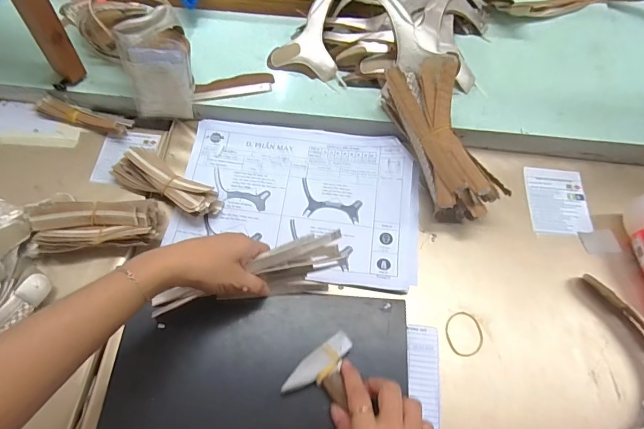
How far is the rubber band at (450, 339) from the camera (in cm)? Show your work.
Opposite edges: (464, 311), (464, 358)
Actual size ≈ 5.2 cm
Size in pixels = 358 − 311 = 47 px
Focal length ≈ 400 px
Depth = focal length × actual size ÷ size in pixels = 400 × 5.2 ÷ 47 = 44.3 cm
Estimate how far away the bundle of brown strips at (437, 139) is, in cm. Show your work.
Opposite edges: (421, 62), (483, 216)
Actual size ≈ 20.2 cm
Size in pixels = √((483 − 421)² + (216 − 62)²) = 166 px
Depth = focal length × actual size ÷ size in pixels = 400 × 20.2 ÷ 166 = 48.7 cm
